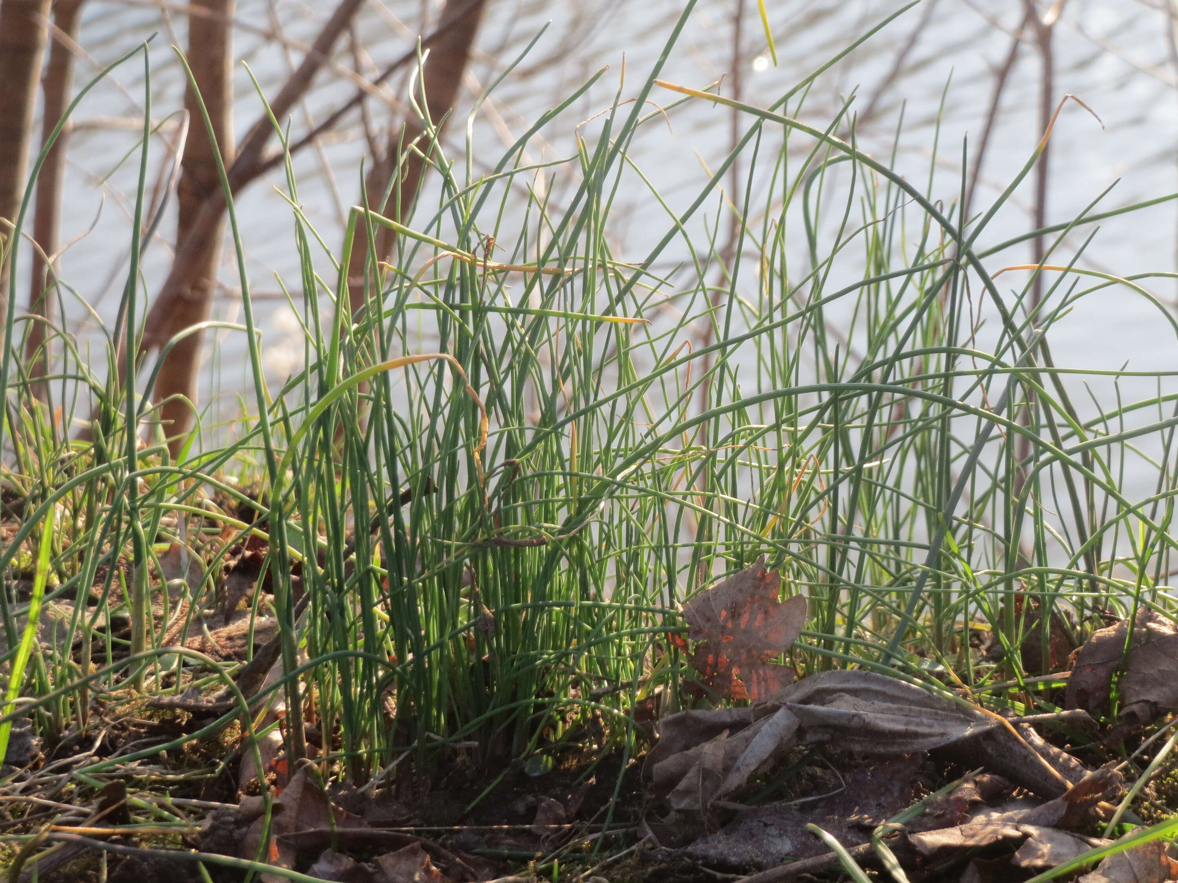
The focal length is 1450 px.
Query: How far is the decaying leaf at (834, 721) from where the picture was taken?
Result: 0.500 m.
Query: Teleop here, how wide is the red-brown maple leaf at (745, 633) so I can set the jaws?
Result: 0.050 m.
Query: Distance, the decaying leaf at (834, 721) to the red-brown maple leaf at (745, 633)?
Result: 0.047 m.
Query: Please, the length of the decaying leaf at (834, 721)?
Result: 0.159 m.
